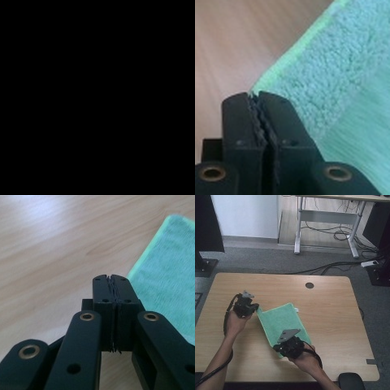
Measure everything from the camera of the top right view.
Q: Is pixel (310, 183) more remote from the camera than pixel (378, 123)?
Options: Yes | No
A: No
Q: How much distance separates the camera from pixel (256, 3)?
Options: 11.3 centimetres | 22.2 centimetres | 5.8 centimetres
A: 22.2 centimetres
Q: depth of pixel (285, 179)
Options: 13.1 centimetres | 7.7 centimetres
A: 7.7 centimetres
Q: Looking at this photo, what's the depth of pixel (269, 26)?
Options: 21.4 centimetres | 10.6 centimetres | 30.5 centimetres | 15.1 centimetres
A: 21.4 centimetres
